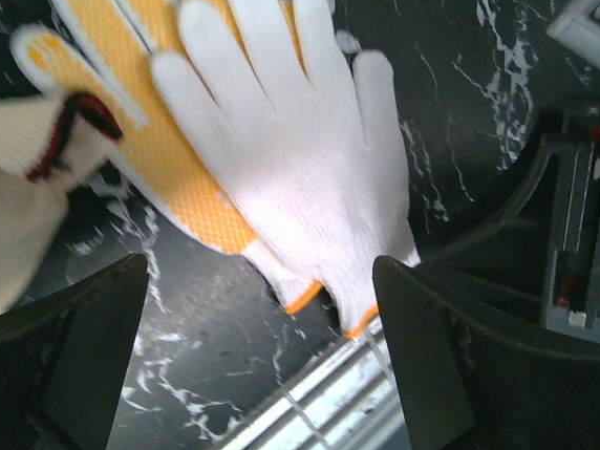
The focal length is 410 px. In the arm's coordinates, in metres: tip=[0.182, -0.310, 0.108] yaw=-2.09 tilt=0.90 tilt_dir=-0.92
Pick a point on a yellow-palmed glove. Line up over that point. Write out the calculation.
Yellow-palmed glove: at (114, 3)
Where the gripper would land: (190, 235)
Offset right in the image ≈ -0.038 m
Offset up in the image ≈ 0.119 m
Image right, in the arm's axes = (cos(yaw), sin(yaw)) = (cos(-2.09), sin(-2.09)) = (-0.496, -0.868)
Image up, in the arm's axes = (-sin(yaw), cos(yaw)) = (0.868, -0.496)
Move = offset right · image right + offset up · image up = -0.038 · (-0.496, -0.868) + 0.119 · (0.868, -0.496) = (0.122, -0.026) m
Goal = tip + move = (0.182, -0.310) + (0.122, -0.026) = (0.304, -0.336) m
Length of the move = √(0.122² + (-0.026)²) = 0.125 m
Lined up before moving (within 0.02 m)? 0.125 ≥ 0.02, so no
